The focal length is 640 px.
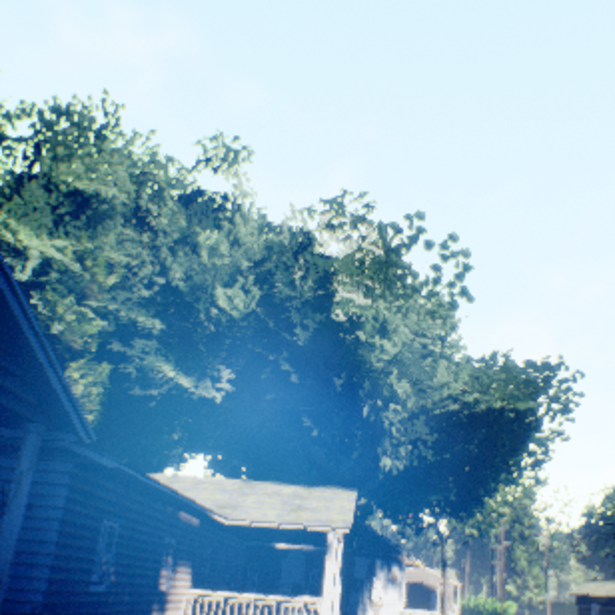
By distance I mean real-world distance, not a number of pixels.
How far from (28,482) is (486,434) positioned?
24.9 meters

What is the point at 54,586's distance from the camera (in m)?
12.8

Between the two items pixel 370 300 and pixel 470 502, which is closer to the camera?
pixel 370 300

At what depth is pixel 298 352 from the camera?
2983 cm

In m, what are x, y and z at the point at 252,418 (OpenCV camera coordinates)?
(-2.61, 5.59, 31.07)

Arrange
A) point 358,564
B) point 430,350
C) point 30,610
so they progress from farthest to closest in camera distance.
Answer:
point 358,564, point 430,350, point 30,610

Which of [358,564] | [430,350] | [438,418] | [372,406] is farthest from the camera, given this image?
[358,564]

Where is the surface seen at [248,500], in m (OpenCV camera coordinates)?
(-2.25, 7.64, 24.47)

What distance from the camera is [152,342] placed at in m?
29.1

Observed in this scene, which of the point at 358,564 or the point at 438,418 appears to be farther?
the point at 358,564

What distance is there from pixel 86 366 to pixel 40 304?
10.3 ft

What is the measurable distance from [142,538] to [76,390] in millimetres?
12730

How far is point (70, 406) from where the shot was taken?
1014 cm

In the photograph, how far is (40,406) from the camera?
10.3 meters

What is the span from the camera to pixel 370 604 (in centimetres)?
3722

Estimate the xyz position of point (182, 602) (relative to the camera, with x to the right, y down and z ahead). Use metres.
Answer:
(-4.26, 10.23, 21.37)

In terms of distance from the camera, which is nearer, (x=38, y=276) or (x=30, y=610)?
(x=30, y=610)

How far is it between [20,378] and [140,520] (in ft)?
29.5

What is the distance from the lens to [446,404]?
30734 mm

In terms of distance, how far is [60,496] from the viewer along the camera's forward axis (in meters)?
13.2

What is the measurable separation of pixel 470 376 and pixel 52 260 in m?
19.9

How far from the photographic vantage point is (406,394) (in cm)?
2691

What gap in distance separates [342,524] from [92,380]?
43.2 ft
